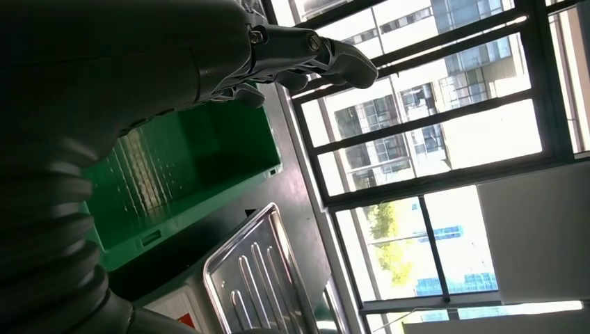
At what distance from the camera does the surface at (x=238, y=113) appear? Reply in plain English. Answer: The depth at the surface at (x=238, y=113) is 551 mm.
